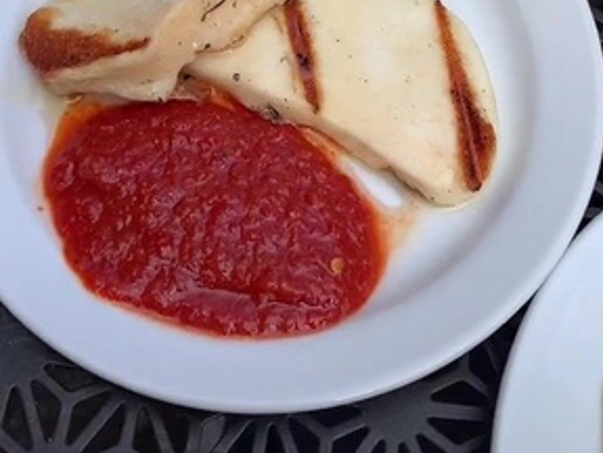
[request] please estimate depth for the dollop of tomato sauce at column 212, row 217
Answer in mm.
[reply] 525mm
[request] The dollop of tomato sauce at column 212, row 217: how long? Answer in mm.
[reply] 96mm
